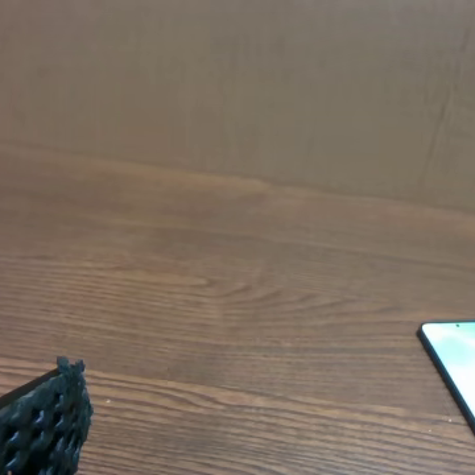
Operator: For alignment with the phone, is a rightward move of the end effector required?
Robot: Yes.
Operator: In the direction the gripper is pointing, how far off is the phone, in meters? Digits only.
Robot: 0.209
